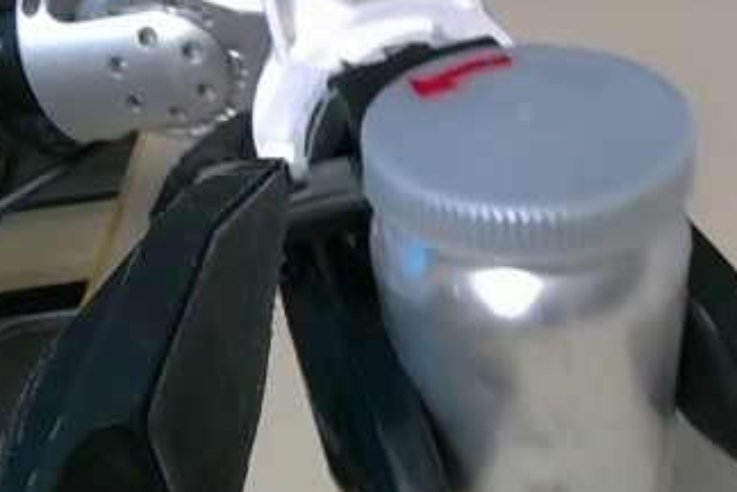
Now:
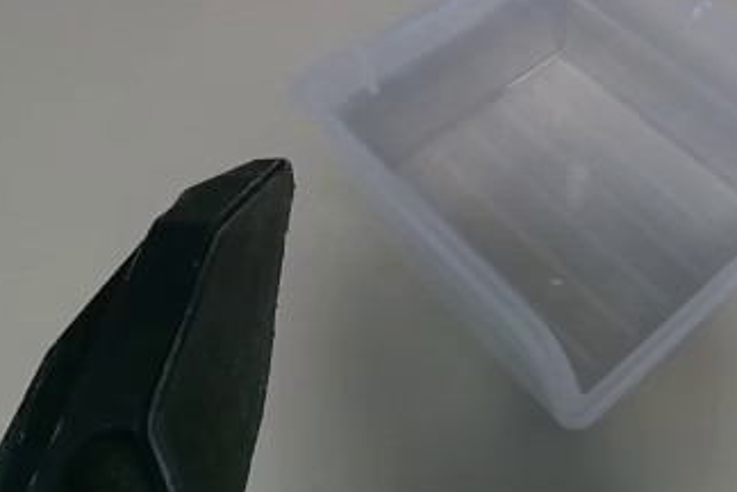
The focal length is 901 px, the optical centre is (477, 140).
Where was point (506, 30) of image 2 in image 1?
out of view
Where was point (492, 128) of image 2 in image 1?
out of view
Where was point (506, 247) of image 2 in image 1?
out of view
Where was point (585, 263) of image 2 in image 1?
out of view
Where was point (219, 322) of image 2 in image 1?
on the gripper
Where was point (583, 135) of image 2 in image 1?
out of view
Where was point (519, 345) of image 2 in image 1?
out of view
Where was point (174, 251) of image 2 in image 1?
on the gripper
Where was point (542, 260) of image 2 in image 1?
out of view
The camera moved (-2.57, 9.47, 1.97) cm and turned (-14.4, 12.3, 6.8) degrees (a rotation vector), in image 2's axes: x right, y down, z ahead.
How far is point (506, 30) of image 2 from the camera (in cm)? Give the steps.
In image 1: out of view, so can't triangulate
Depth by eye: about 27.0 cm
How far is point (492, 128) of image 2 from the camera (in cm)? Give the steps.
In image 1: out of view, so can't triangulate
Depth by eye: about 26.5 cm
